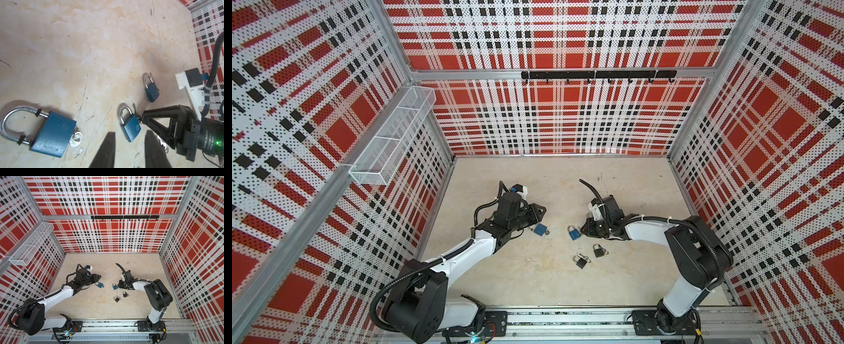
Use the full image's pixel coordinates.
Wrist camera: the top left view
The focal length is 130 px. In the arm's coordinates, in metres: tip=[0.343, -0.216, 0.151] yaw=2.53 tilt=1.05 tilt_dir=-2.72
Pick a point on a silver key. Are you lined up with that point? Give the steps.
Silver key: pixel (75, 137)
Going straight down, the gripper lands at: (68, 130)
Offset right in the image ~ 0.017 m
Offset up in the image ~ -0.012 m
Image right, in the arm's axes = (cos(yaw), sin(yaw)) = (cos(2.53), sin(2.53)) = (-0.819, 0.574)
Image up, in the arm's axes = (-sin(yaw), cos(yaw)) = (-0.574, -0.819)
Move = offset right * image right + offset up * image up = 0.017 * (-0.819, 0.574) + (-0.012) * (-0.574, -0.819) = (-0.007, 0.020) m
Goal = tip + move = (0.343, -0.216) + (-0.007, 0.020) = (0.336, -0.196) m
Distance to move = sqrt((-0.007)**2 + 0.020**2) = 0.021 m
Lined up (within 0.02 m)? 0.021 >= 0.02, so no
